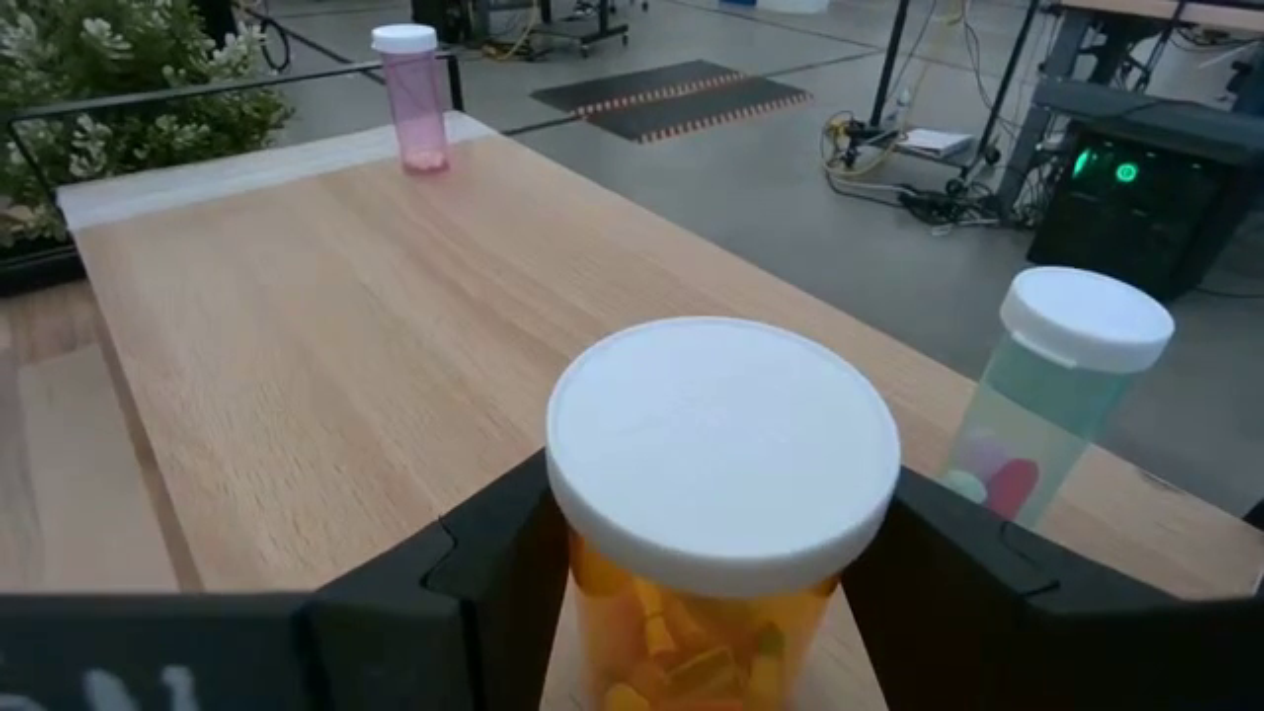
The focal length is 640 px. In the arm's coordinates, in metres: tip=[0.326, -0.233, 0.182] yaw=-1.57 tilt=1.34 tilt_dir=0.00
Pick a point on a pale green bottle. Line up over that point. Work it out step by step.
Pale green bottle: pixel (1037, 395)
Spot straight below the gripper: (699, 467)
Error right in the image ≈ 0.065 m
Error up in the image ≈ 0.016 m
Image right, in the arm's axes = (cos(yaw), sin(yaw)) = (cos(-1.57), sin(-1.57)) = (0.001, -1.000)
Image up, in the arm's axes = (-sin(yaw), cos(yaw)) = (1.000, 0.001)
Move = error right · image right + error up · image up = 0.065 · (0.001, -1.000) + 0.016 · (1.000, 0.001) = (0.016, -0.065) m
New position = tip + move = (0.326, -0.233) + (0.016, -0.065) = (0.342, -0.298) m
Distance to move = √(0.016² + (-0.065)²) = 0.067 m
Lined up to begin with (within 0.02 m)? 0.067 ≥ 0.02, so no
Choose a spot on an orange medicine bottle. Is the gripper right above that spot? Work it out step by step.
Orange medicine bottle: pixel (721, 492)
Spot straight below the gripper: (699, 467)
Error right in the image ≈ -0.001 m
Error up in the image ≈ -0.026 m
Image right, in the arm's axes = (cos(yaw), sin(yaw)) = (cos(-1.57), sin(-1.57)) = (0.001, -1.000)
Image up, in the arm's axes = (-sin(yaw), cos(yaw)) = (1.000, 0.001)
Move = error right · image right + error up · image up = -0.001 · (0.001, -1.000) + (-0.026) · (1.000, 0.001) = (-0.026, 0.001) m
New position = tip + move = (0.326, -0.233) + (-0.026, 0.001) = (0.300, -0.232) m
Distance to move = √((-0.026)² + 0.001²) = 0.026 m
Lined up (within 0.02 m)? 0.026 ≥ 0.02, so no
